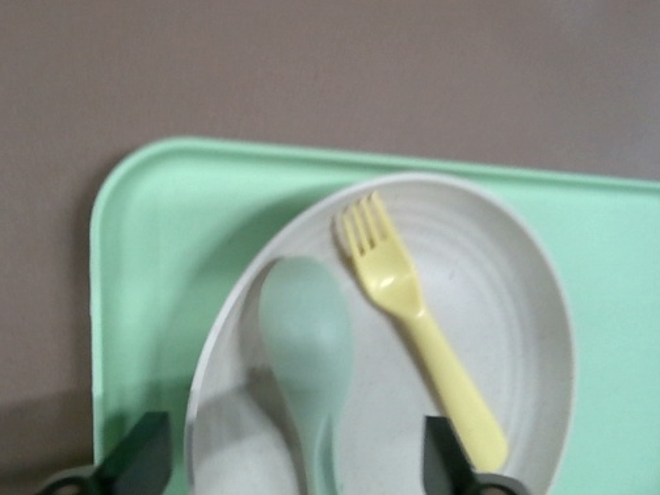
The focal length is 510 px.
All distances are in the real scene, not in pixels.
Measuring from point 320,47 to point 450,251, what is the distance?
0.11 meters

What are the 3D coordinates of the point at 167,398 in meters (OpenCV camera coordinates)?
(-0.062, 0.057, 0.191)

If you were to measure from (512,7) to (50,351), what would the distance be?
0.27m

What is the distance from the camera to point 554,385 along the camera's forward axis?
254mm

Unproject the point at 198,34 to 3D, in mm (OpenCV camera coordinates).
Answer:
(-51, -83, 199)

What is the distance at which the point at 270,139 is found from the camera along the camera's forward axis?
214 mm

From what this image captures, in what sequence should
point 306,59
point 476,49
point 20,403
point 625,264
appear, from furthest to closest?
point 625,264 > point 476,49 > point 306,59 > point 20,403

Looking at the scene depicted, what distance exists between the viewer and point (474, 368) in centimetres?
24.6

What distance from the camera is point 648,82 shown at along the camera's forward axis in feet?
1.08

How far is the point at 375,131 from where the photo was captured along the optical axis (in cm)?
23.7

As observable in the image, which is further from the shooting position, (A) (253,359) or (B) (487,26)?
(B) (487,26)

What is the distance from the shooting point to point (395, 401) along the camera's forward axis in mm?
223

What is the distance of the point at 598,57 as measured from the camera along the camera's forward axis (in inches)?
12.09

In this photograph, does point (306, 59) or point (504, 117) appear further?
point (504, 117)

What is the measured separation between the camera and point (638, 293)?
0.32 meters

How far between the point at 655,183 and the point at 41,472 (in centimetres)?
35.5

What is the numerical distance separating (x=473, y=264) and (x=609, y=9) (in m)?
0.20

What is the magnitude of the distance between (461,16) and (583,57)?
9.4cm

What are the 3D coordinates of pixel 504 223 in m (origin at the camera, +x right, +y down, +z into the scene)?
(0.080, -0.011, 0.234)

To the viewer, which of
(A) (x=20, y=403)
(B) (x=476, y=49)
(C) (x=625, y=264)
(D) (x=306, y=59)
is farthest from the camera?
(C) (x=625, y=264)

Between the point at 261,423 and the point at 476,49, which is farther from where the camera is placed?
the point at 476,49

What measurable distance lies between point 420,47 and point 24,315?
0.672 ft

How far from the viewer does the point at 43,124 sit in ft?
0.58
